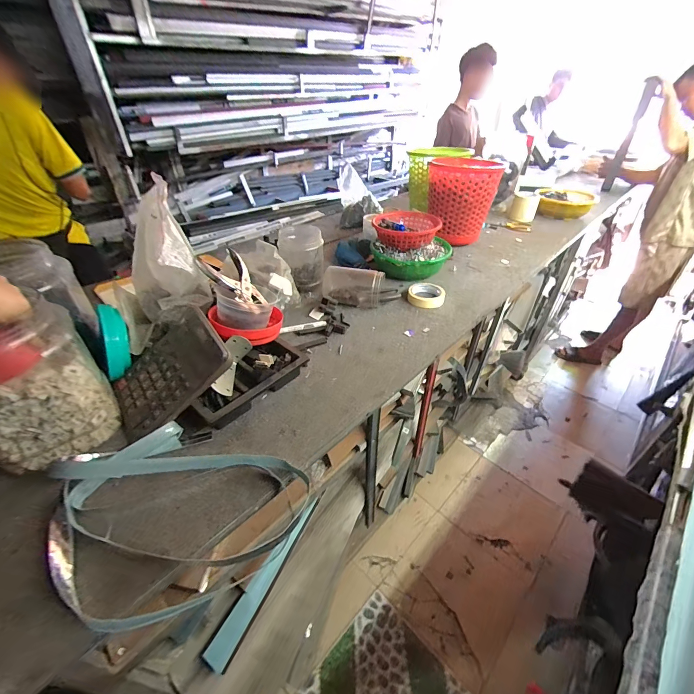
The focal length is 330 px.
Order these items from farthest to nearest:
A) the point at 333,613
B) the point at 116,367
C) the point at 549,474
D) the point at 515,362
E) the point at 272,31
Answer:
the point at 272,31
the point at 549,474
the point at 515,362
the point at 333,613
the point at 116,367

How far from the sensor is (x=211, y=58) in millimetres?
1900

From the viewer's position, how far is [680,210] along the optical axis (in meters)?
1.871

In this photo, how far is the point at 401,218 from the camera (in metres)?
1.080

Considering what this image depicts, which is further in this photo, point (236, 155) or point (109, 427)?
point (236, 155)

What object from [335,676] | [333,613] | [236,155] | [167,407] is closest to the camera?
[167,407]

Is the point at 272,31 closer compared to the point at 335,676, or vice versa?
the point at 335,676

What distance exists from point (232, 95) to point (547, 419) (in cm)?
286.6

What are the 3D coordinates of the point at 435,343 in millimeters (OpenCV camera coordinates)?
(201, -7, 746)

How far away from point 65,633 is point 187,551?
124 millimetres

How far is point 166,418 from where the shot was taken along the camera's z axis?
0.526 m

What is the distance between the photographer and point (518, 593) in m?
1.291

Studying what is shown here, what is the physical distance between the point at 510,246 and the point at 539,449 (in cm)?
127.7

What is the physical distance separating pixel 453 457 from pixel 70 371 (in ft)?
5.803

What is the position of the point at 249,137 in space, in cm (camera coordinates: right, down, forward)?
(-70.3, -151.7, 238.3)

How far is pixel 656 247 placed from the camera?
1991 mm

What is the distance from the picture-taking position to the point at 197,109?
203.9cm

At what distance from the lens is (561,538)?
4.884 feet

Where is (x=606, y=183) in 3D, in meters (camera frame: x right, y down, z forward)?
(1.591, -0.998, 2.014)

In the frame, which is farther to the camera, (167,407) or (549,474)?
(549,474)

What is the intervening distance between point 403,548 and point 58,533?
53.77 inches

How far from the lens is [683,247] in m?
1.933

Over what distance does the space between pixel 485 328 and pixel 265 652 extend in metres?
1.136
